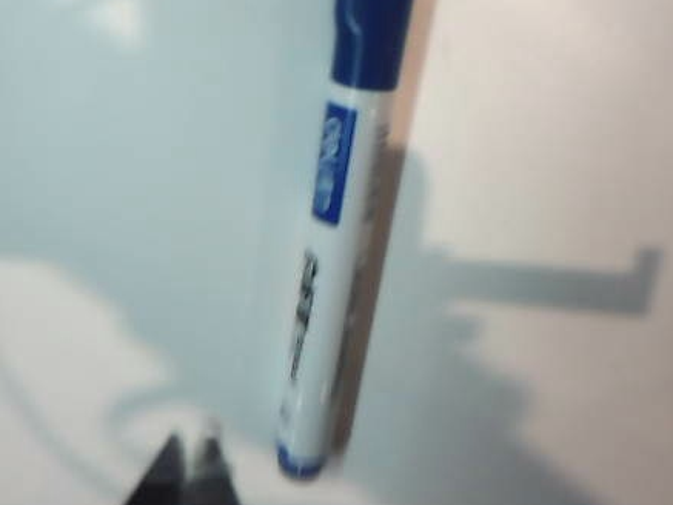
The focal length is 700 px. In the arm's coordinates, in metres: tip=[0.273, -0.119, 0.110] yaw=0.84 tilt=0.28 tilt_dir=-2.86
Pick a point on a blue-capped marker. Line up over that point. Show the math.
Blue-capped marker: at (345, 199)
Where the gripper would land: (299, 231)
Error right in the picture: about 0.011 m
Error up in the picture: about 0.011 m
Picture right, in the arm's axes = (cos(yaw), sin(yaw)) = (cos(0.84), sin(0.84)) = (0.667, 0.745)
Picture up, in the arm's axes = (-sin(yaw), cos(yaw)) = (-0.745, 0.667)
Move = error right * picture right + error up * picture up = 0.011 * (0.667, 0.745) + 0.011 * (-0.745, 0.667) = (-0.001, 0.016) m
Target = tip + move = (0.273, -0.119) + (-0.001, 0.016) = (0.272, -0.103) m
Length of the move = sqrt((-0.001)^2 + 0.016^2) = 0.016 m
Lined up before the move (within 0.02 m)? 0.016 < 0.02, so yes
